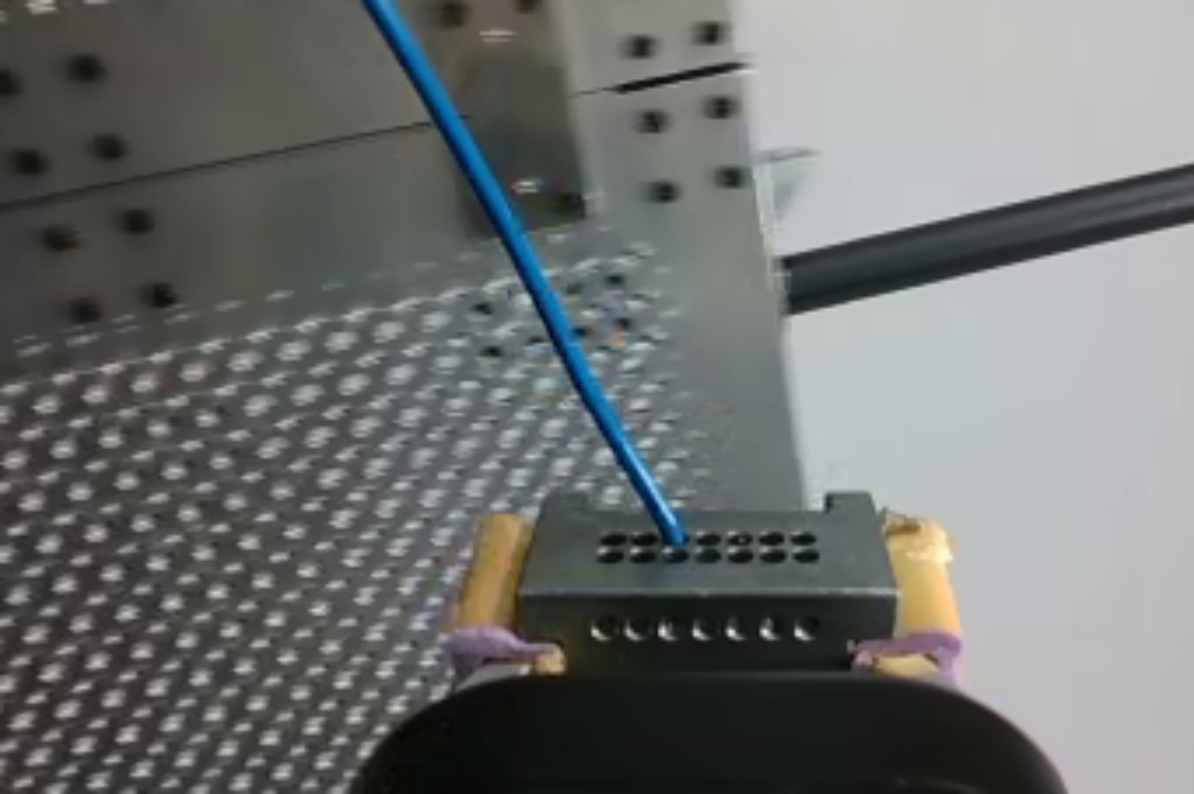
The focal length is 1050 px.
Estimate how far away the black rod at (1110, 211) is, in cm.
51.6
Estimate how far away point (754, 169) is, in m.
0.46
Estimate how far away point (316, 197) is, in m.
0.44
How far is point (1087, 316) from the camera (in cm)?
59.4
